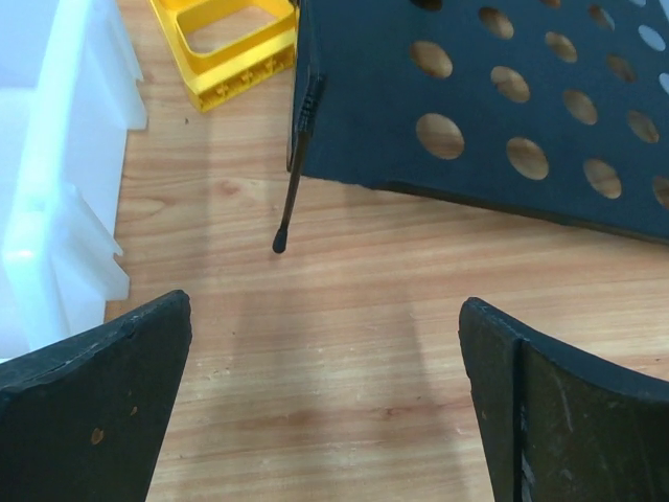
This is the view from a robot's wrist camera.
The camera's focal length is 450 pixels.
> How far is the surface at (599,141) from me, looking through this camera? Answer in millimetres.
214 mm
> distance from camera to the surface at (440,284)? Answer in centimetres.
21.2 cm
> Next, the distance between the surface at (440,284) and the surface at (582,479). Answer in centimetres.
14.2 cm
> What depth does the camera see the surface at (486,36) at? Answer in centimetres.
21.6 cm
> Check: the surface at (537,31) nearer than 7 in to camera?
No
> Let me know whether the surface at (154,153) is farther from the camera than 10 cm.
Yes
